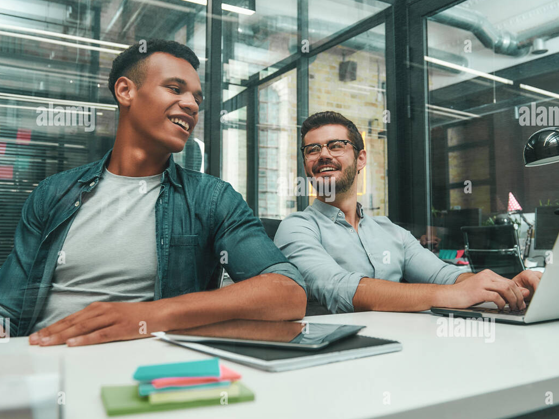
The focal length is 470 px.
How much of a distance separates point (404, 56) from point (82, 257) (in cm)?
221

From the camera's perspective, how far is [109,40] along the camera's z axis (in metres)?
2.08

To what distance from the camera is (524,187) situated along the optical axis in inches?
86.1

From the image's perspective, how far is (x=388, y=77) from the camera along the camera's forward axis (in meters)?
2.84

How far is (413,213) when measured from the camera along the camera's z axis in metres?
2.79

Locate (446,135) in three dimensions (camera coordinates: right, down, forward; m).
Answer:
(0.95, -0.42, 2.66)

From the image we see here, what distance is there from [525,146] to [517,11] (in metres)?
1.02

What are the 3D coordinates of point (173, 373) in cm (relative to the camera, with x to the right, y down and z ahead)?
(-11, 18, 52)

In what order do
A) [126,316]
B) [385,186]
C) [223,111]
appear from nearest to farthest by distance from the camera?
[126,316] → [223,111] → [385,186]

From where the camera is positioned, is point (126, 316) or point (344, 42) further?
point (344, 42)

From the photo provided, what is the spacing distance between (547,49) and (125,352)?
2183mm

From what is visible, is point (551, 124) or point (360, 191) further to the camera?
point (360, 191)

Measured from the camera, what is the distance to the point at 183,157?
2.17m

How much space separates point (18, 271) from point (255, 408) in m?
1.19

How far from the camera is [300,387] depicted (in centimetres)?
58

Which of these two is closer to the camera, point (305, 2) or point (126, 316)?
point (126, 316)

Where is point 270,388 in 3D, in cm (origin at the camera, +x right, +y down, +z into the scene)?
(-1, 22, 57)

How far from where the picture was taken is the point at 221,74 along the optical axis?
7.68 ft

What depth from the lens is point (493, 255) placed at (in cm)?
230

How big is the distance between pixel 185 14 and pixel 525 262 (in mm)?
1961

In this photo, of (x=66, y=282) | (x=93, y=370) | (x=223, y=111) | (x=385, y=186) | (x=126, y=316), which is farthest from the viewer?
(x=385, y=186)

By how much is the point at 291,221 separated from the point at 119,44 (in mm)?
1099

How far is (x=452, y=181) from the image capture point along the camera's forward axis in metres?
2.62
